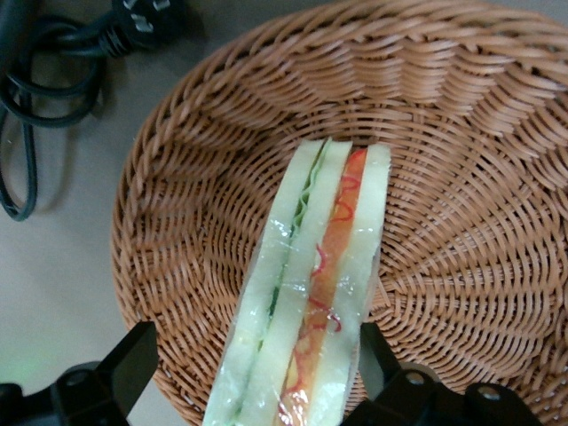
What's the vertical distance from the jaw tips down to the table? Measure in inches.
3in

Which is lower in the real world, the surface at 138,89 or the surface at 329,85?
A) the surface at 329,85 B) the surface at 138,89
B)

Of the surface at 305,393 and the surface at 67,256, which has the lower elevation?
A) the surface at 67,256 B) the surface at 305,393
A)

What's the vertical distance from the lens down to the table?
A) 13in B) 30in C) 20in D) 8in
D)

